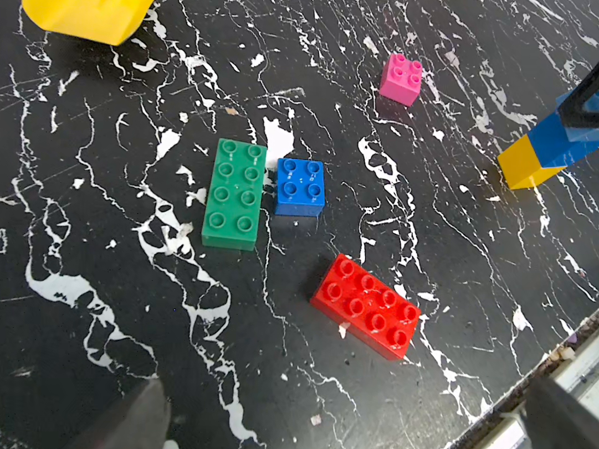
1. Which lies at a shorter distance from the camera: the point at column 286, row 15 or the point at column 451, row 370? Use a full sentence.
From the camera's viewpoint, the closer of the point at column 286, row 15 and the point at column 451, row 370 is the point at column 451, row 370.
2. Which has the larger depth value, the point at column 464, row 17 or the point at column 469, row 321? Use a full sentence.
Between the point at column 464, row 17 and the point at column 469, row 321, the object deeper in the scene is the point at column 464, row 17.
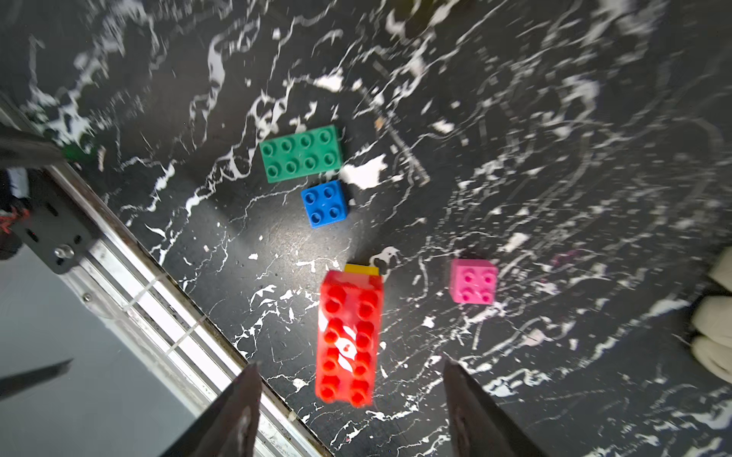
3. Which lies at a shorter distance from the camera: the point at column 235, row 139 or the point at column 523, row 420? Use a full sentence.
From the camera's viewpoint, the closer of the point at column 235, row 139 and the point at column 523, row 420 is the point at column 235, row 139.
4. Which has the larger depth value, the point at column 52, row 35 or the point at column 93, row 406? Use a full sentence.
Between the point at column 52, row 35 and the point at column 93, row 406, the object deeper in the scene is the point at column 93, row 406.
